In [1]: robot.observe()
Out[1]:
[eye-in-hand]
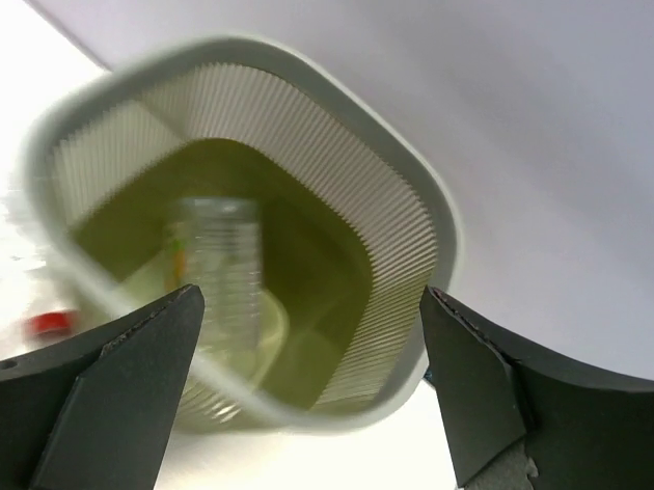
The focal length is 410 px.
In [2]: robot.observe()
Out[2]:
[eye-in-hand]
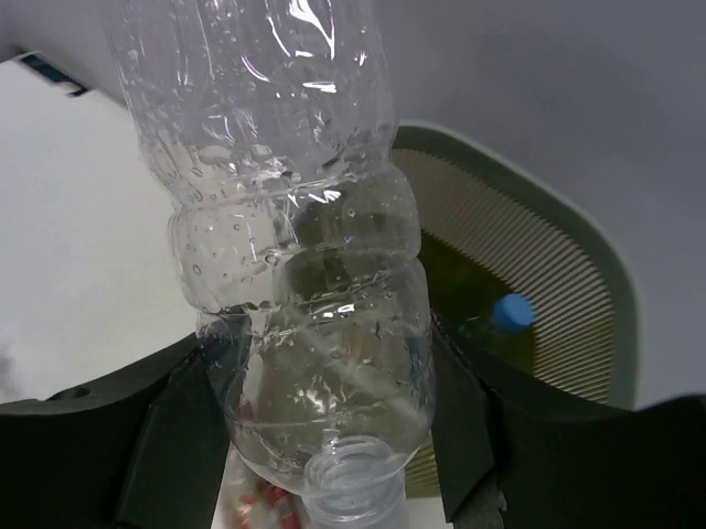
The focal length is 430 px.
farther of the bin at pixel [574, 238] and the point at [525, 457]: the bin at pixel [574, 238]
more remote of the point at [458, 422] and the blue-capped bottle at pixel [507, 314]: the blue-capped bottle at pixel [507, 314]
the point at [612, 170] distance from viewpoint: 0.419 metres
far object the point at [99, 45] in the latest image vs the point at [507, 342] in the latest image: the point at [99, 45] in the latest image
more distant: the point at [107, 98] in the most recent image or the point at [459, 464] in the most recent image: the point at [107, 98] in the most recent image
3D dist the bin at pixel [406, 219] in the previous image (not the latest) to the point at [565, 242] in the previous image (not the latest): 0.194 metres
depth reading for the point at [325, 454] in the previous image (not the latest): 0.493 metres
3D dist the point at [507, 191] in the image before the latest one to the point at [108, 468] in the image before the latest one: 0.425 metres
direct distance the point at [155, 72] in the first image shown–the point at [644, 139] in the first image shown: 0.385 metres
